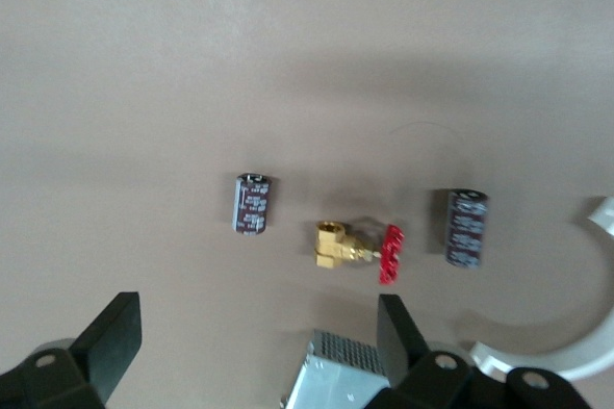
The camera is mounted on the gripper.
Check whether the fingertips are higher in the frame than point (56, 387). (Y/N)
Y
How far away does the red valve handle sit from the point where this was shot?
32.7 cm
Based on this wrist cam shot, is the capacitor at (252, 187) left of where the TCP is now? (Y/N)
Y
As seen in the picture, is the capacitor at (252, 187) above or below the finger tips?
above
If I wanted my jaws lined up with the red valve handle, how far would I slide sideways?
9.8 cm to the right
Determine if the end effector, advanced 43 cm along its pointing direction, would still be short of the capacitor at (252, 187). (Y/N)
N
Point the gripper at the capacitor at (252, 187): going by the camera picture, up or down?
up
